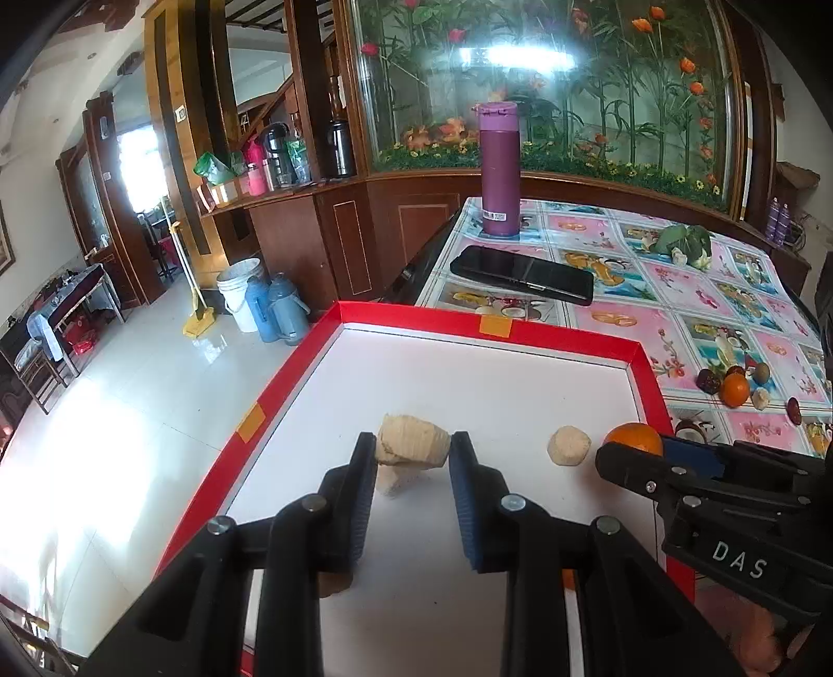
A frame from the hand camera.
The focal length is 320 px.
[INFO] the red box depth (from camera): 243 millimetres.
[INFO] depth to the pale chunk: 115 millimetres.
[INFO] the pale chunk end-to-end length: 27 millimetres.
